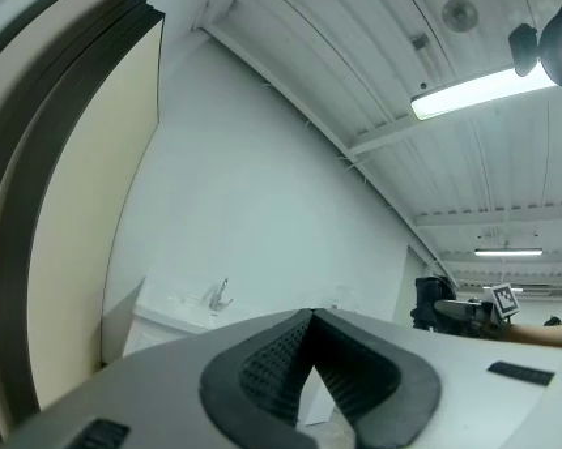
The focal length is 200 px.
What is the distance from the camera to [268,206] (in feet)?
5.864

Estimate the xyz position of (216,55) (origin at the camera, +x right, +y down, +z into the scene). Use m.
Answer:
(-0.682, -1.601, 1.532)

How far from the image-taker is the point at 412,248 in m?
3.375

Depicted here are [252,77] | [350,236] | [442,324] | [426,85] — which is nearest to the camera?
[442,324]

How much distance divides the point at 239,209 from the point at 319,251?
0.949m

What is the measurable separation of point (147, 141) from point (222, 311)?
1358 mm

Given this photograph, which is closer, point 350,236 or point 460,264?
point 350,236

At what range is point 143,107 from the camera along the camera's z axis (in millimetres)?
874

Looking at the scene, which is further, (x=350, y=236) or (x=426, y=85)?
(x=350, y=236)

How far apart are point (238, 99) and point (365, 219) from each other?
2.100 meters

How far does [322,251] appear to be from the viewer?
6.843ft

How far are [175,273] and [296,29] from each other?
2.207m

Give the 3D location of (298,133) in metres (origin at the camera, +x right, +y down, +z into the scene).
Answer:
(0.173, -0.984, 2.017)

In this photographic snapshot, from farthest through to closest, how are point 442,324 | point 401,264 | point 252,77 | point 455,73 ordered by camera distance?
point 401,264, point 252,77, point 455,73, point 442,324

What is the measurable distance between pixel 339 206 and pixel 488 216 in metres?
2.481

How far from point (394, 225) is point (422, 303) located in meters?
3.089

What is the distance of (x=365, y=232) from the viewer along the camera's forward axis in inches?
99.47

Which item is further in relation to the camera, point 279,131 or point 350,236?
point 350,236

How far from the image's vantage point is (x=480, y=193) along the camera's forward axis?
193.2 cm

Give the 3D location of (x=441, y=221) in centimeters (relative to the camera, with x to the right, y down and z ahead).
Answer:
(270.7, -2.5, 272.6)

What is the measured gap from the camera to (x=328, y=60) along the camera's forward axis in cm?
144.8

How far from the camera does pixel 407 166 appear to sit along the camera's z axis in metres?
2.223

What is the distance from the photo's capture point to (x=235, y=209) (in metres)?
1.632
